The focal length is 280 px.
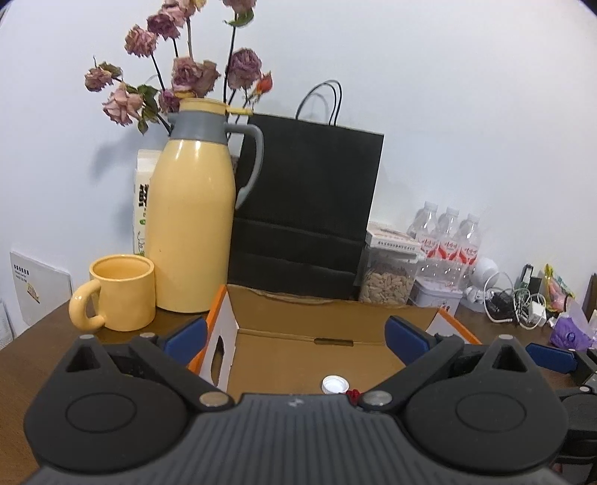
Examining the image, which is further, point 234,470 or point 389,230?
point 389,230

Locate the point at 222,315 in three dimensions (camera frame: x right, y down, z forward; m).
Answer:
(-0.084, 0.075, 0.302)

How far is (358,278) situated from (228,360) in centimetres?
32.3

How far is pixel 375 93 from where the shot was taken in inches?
20.92

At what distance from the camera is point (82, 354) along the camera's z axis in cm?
7.0

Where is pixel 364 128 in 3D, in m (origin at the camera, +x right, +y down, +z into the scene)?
(0.147, -0.262, 0.555)

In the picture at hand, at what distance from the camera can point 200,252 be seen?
1.225 ft

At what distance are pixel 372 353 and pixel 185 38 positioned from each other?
2.534ft

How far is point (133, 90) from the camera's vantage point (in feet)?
1.154

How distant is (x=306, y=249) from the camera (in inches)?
20.04

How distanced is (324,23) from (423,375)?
69.7 centimetres

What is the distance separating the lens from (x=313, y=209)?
49.5 centimetres

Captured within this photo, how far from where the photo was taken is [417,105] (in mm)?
533

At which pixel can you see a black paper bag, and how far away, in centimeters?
(306,209), 49.6 centimeters

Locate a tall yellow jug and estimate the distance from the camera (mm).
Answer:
(190,231), 359 mm

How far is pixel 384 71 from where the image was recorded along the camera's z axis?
51.5 cm

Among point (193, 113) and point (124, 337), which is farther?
point (193, 113)

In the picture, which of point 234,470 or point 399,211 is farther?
point 399,211

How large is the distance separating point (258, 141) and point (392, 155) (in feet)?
1.093

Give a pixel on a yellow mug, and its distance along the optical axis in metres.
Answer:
[121,293], 0.290 metres
